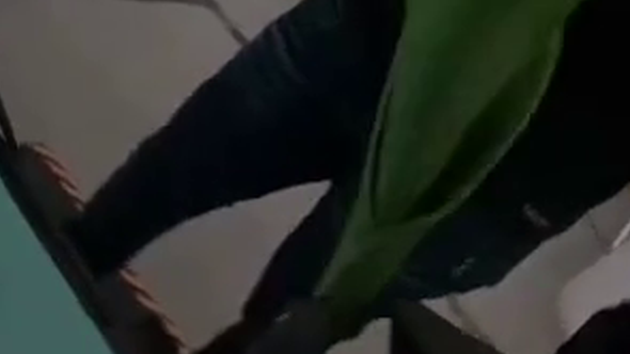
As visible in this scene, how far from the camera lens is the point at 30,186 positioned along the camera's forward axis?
1.328ft

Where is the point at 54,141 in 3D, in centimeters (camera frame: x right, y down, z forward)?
(-64.2, -8.6, 168.8)

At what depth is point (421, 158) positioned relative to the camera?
0.352 ft

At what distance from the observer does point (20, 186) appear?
0.400 metres

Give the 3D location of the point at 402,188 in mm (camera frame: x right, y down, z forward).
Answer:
(14, 2, 109)

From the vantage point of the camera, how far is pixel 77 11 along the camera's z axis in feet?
6.923

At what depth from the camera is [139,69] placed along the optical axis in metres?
2.114

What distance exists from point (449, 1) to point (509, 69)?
13 mm

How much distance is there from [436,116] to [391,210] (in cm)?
1.6

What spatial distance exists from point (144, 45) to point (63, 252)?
1912 mm

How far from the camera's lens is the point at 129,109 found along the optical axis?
195.0 cm

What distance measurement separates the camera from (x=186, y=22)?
2478 millimetres

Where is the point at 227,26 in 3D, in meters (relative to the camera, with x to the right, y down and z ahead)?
(-0.335, -0.567, 2.645)

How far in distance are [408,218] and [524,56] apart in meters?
0.030

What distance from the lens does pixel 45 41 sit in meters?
1.922

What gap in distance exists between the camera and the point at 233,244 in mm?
1680
